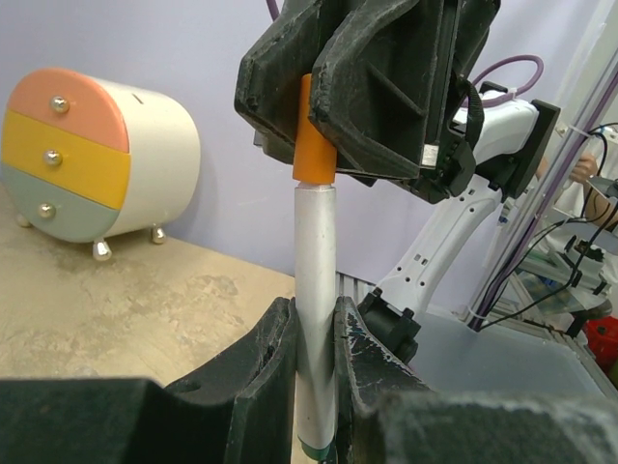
Which sits closer to the camera, the point at (329, 213) or the point at (113, 53), in this frame? The point at (329, 213).
How do the point at (402, 169) and the point at (216, 251) compare, which is closer to the camera? The point at (402, 169).
What's the depth to the point at (128, 36) (inches)? ~28.1 in.
